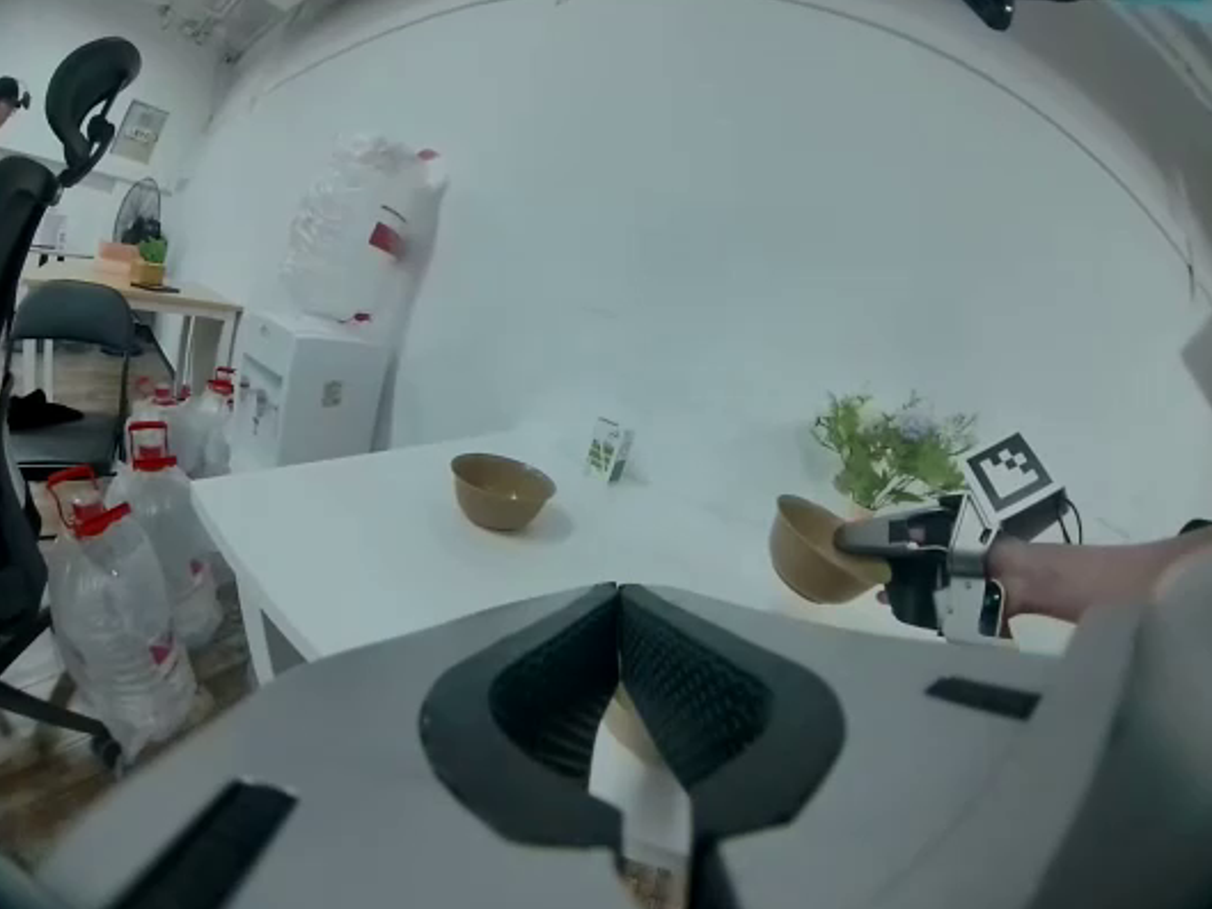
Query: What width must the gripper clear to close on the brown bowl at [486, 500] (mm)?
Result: 90 millimetres.
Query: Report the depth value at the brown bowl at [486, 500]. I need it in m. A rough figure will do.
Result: 0.32 metres.
